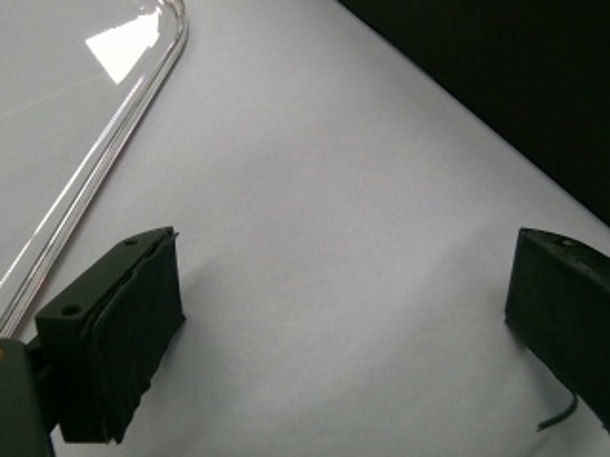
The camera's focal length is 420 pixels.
Query: Checking: how far is the surface at (157, 105) from my camera right now, in cm? Answer in JSON.
Result: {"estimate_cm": 13.8}
Query: Which of these is closer to the viewer: the surface at (325, 400) or the surface at (267, 42)? Answer in JSON.
Result: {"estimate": "surface at (325, 400)"}
Query: how far between the surface at (267, 42) and the surface at (378, 39)
Give it in cm. Answer in JSON.
Result: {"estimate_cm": 4.0}
